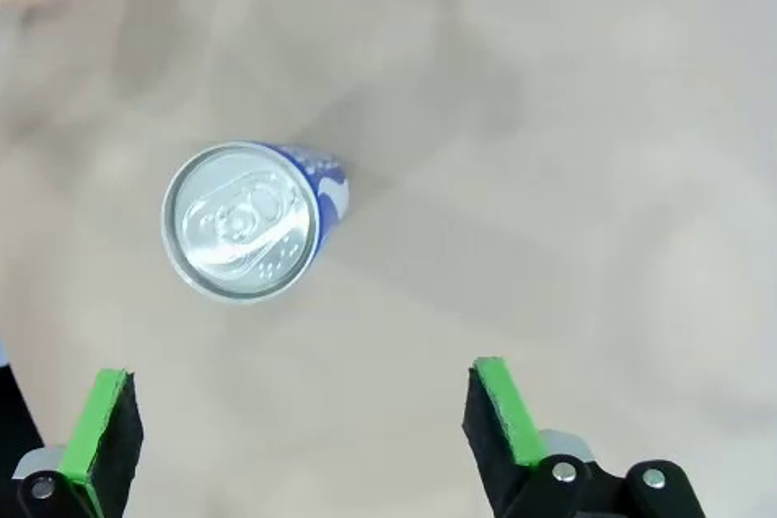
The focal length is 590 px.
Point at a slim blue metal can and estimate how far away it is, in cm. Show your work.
Position in the image: (243, 220)
Edge pixels: (239, 302), (265, 144)
Span in pixels = sqrt((265 - 239)^2 + (302 - 144)^2) = 160 px
Physical span ≈ 5.2 cm
Distance from the camera = focal length * physical span / span in pixels = 590 * 5.2 / 160 = 19.2 cm
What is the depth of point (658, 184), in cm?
28.4
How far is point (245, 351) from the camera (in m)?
0.329
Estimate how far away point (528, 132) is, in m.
0.292
